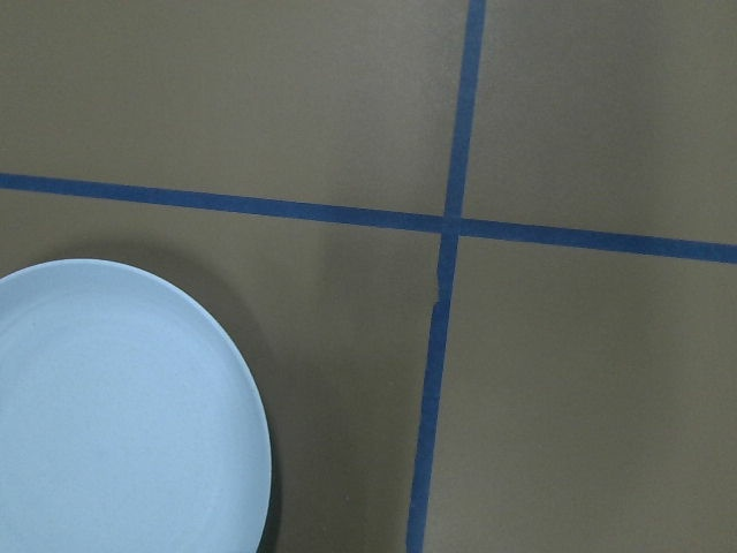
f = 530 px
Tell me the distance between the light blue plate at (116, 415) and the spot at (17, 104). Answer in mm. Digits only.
213

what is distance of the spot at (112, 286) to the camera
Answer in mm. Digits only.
310

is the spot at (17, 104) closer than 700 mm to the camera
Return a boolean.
true

